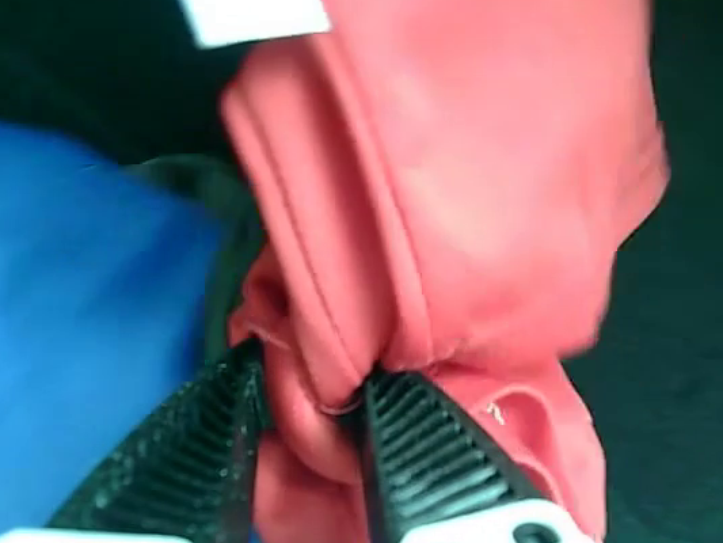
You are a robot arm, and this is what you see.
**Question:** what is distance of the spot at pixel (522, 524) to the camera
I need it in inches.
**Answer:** 3.1

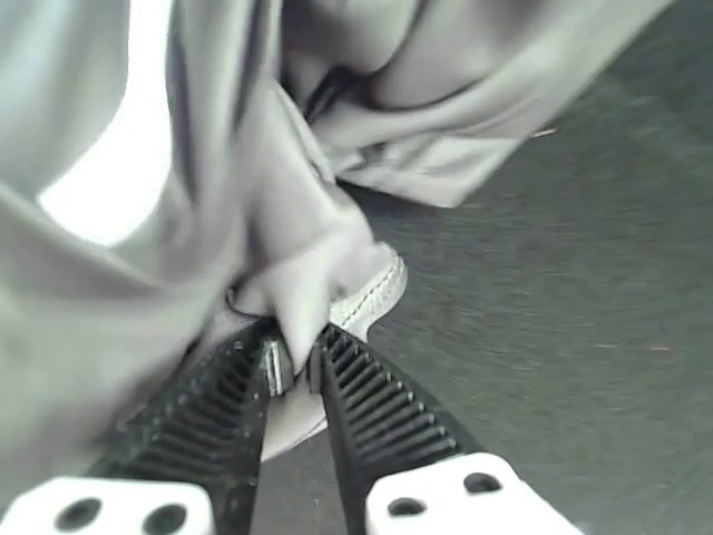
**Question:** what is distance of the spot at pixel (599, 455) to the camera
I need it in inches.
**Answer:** 9.1

